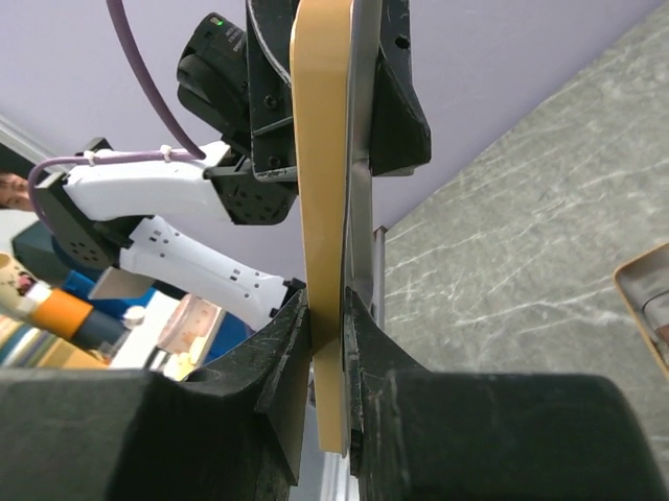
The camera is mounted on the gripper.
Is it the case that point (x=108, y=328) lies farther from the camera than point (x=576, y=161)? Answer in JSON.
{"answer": true}
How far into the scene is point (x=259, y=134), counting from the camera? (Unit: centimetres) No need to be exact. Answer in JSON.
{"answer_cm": 21}
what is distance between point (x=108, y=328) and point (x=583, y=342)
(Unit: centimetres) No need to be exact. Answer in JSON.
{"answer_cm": 268}
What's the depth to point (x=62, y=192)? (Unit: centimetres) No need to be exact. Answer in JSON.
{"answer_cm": 41}
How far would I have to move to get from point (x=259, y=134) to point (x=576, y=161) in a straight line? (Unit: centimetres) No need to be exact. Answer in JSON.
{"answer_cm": 42}
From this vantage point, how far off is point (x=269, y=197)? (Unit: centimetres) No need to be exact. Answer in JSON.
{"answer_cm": 34}
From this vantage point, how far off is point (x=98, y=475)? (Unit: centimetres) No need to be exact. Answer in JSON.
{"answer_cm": 3}
